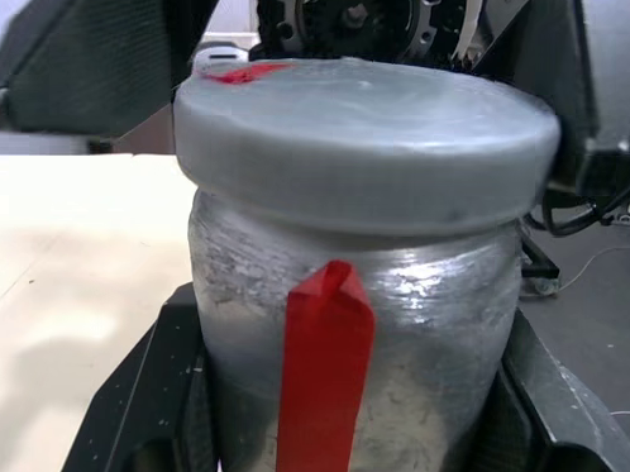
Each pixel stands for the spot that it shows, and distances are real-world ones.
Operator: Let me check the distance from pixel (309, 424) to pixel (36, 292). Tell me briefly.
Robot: The straight-line distance between pixel (309, 424) and pixel (36, 292) is 40.6 centimeters.
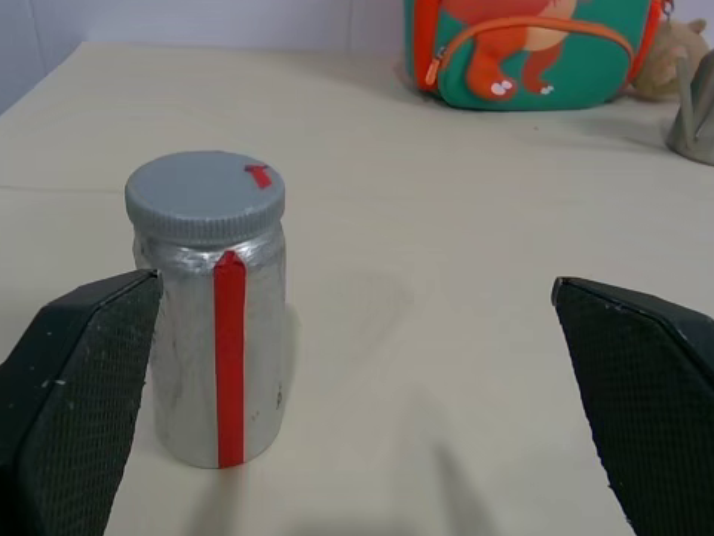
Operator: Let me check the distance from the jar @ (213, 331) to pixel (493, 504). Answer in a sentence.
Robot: The straight-line distance between the jar @ (213, 331) and pixel (493, 504) is 12.3 centimeters.
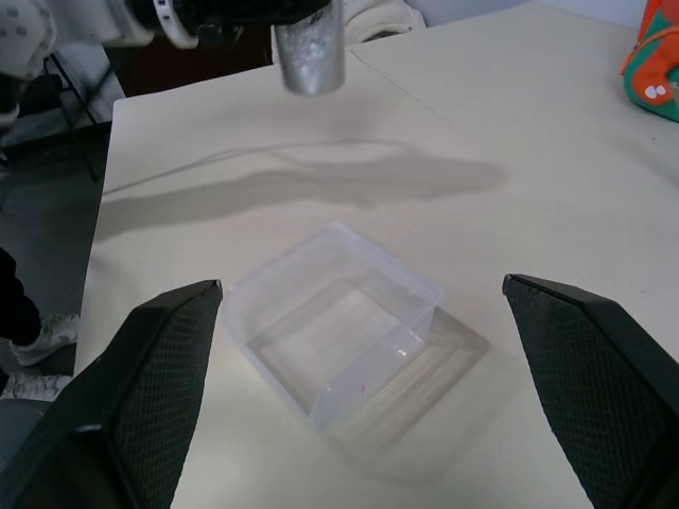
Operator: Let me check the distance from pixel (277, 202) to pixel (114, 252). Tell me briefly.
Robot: The straight-line distance between pixel (277, 202) and pixel (114, 252) is 15.7 centimeters.
